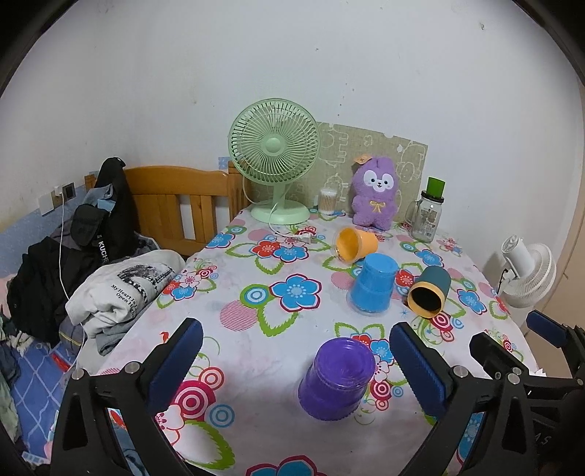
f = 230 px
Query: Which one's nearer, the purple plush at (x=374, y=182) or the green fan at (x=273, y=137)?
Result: the green fan
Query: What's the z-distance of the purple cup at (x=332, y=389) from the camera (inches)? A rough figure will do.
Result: 6 in
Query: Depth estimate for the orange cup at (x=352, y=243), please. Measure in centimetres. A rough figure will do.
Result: 46 cm
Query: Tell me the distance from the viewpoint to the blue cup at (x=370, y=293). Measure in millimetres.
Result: 312 mm
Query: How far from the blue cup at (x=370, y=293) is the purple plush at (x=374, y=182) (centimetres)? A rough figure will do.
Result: 40 cm
